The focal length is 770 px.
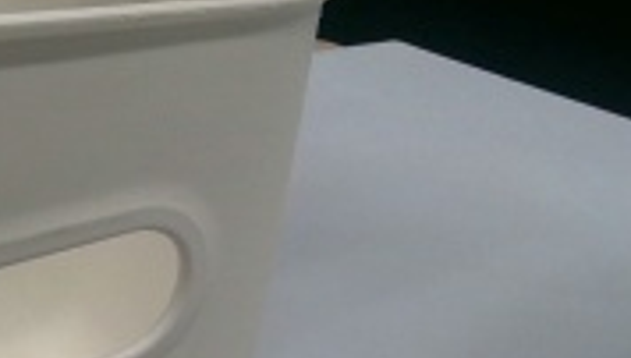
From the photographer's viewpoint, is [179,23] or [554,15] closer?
[179,23]

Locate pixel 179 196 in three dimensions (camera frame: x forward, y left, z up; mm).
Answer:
(135, 25, -3)

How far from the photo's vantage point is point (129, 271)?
0.23 meters

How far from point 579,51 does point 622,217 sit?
0.44 meters

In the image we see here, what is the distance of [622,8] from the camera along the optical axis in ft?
2.74

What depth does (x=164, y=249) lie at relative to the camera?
0.22m

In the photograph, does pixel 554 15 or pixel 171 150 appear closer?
pixel 171 150

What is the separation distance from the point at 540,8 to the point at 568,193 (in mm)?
451

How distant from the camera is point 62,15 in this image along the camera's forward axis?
0.341 ft

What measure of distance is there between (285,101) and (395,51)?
62.5 centimetres

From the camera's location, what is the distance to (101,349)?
0.24 m

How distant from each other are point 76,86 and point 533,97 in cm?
61.5

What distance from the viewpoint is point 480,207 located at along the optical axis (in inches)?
17.50

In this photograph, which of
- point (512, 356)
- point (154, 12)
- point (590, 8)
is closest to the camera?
point (154, 12)

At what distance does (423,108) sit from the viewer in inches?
23.78

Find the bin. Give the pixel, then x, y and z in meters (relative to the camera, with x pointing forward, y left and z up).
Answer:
(1, 129), at (0.103, 0.043, 0.007)

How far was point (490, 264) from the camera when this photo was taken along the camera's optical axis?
38.2 cm

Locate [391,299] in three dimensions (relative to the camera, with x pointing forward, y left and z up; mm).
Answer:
(334, -32, -52)
